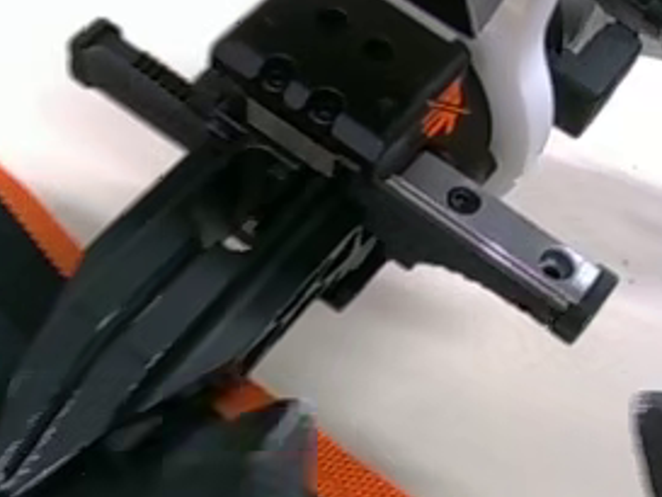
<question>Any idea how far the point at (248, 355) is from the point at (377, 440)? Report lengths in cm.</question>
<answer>Close to 5.7 cm.</answer>
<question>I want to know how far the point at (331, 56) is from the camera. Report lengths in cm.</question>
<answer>The camera is 17.5 cm from the point at (331, 56).</answer>
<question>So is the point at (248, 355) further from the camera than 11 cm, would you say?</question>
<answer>yes</answer>
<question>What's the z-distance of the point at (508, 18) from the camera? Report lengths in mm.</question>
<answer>Roughly 174 mm from the viewpoint.</answer>
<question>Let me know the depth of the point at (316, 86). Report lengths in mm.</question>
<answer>Looks like 173 mm.</answer>
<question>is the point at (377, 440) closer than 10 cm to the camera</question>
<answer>no</answer>
